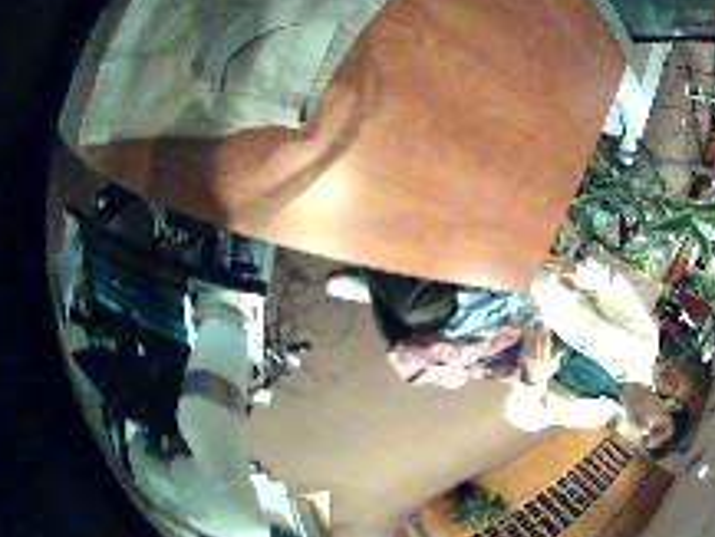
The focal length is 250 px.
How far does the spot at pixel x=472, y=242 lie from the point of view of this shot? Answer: 35.8 centimetres
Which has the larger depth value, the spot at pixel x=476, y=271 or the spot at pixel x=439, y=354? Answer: The spot at pixel x=439, y=354
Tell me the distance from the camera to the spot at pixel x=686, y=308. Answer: 63.0 centimetres
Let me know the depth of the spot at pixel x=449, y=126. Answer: 27.3 centimetres
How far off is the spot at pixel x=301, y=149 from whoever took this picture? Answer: 27.9 centimetres
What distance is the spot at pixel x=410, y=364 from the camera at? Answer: 64.3 centimetres
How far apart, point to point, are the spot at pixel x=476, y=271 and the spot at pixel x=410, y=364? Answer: 36.0 centimetres
